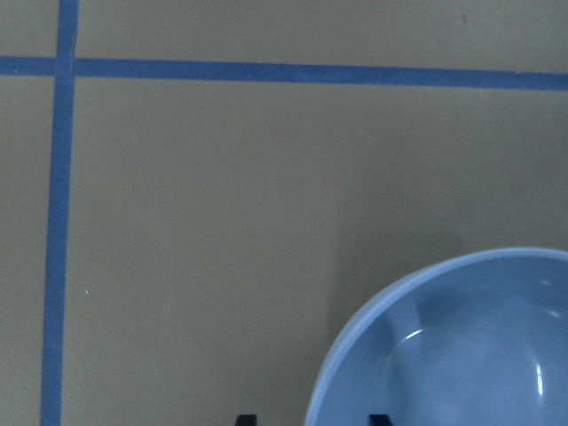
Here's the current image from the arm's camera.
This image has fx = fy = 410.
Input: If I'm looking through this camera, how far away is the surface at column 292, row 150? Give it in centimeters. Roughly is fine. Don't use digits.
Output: twenty-one centimetres
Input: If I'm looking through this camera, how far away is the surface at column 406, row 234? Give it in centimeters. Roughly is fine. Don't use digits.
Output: twenty-one centimetres
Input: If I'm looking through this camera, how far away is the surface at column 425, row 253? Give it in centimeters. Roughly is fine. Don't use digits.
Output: twenty-one centimetres
